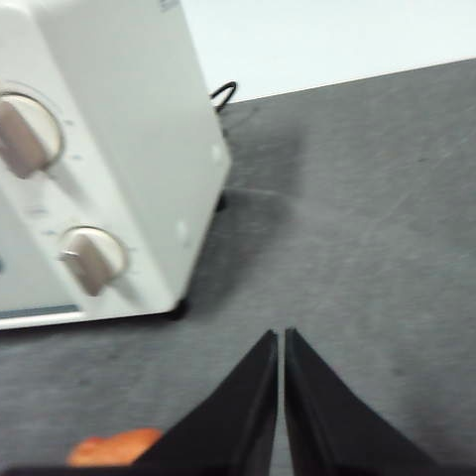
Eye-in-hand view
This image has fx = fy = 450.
Q1. Give the end-effector-frame move to the bread at (113, 449), all three parts. Roughly is fine.
A1. Left by 0.08 metres, down by 0.09 metres and forward by 0.05 metres.

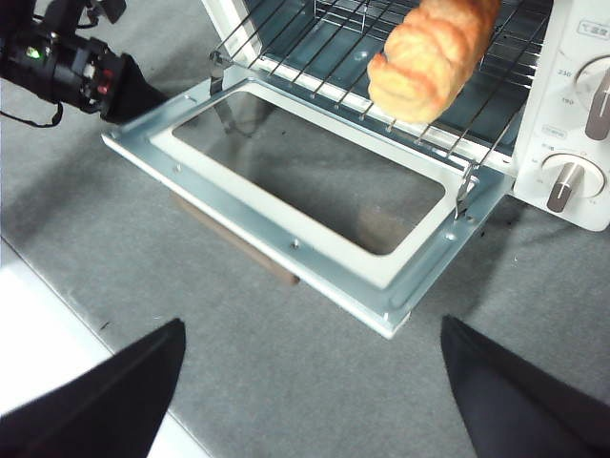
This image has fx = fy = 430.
Q2. Give the end-effector-frame move to the bread at (429, 52), all three parts. Roughly is fine.
A2. Right by 0.07 metres, up by 0.08 metres and forward by 0.19 metres.

